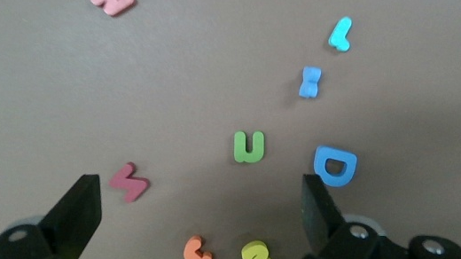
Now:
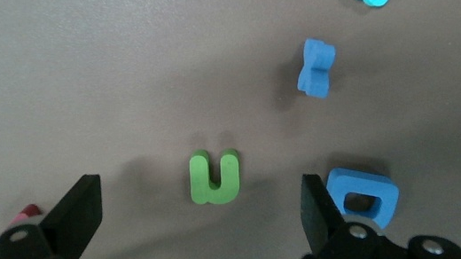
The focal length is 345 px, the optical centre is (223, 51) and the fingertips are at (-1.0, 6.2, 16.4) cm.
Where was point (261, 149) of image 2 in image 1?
[277, 130]
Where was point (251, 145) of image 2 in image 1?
[271, 128]
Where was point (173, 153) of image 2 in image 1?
[224, 131]
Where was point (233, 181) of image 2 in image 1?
[260, 148]
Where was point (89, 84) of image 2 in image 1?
[176, 87]
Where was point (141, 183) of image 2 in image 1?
[204, 148]
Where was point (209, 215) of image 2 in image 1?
[245, 169]
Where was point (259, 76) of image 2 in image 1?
[276, 87]
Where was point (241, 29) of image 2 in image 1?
[267, 60]
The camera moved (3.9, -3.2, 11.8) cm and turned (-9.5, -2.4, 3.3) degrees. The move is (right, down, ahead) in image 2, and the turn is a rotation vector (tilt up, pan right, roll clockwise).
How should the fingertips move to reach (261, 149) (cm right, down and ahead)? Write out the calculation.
Match in image 1: (277, 130)
Lens distortion: small
With the camera's turn undone = (277, 130) rotated by (9.5, 2.4, -3.3) degrees = (293, 68)
Shift in y = 68 − 149 = -81 px
Pixels from centre = 68 − 51 = 17 px
Depth = (focal length × move down − pixels from centre × move ahead) / shift = (345 × (-3.2) − 17 × 11.8) / (-81) = (-1104 − 200.6) / (-81) = -1304.6 / (-81) = 16.1 cm
Right of the camera = (x − centre x) × depth / focal length = (261 − 223) × 16.1 / 345 = 1.8 cm
Down from the camera = (y − centre y) × depth / focal length = (149 − 51) × 16.1 / 345 = 4.6 cm
Offset = (right, down, depth) − fingertips = (1.8, 4.6, 16.1) − (-1.0, 6.2, 16.4) = (2.8, -1.6, -0.3) cm
If I closed now, would that point be between the fingertips? maybe
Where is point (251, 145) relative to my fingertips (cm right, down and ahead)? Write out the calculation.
Match in image 1: (271, 128)
Lens distortion: small
With the camera's turn undone = (271, 128) rotated by (9.5, 2.4, -3.3) degrees = (287, 67)
Shift in y = 67 − 145 = -78 px
Pixels from centre = 67 − 51 = 16 px
Depth = (focal length × move down − pixels from centre × move ahead) / shift = (345 × (-3.2) − 16 × 11.8) / (-78) = (-1104 − 188.8) / (-78) = -1292.8 / (-78) = 16.6 cm
Right of the camera = (x − centre x) × depth / focal length = (251 − 223) × 16.6 / 345 = 1.3 cm
Down from the camera = (y − centre y) × depth / focal length = (145 − 51) × 16.6 / 345 = 4.5 cm
Offset = (right, down, depth) − fingertips = (1.3, 4.5, 16.6) − (-1.0, 6.2, 16.4) = (2.3, -1.7, 0.2) cm
If I closed now, would that point be between the fingertips? maybe
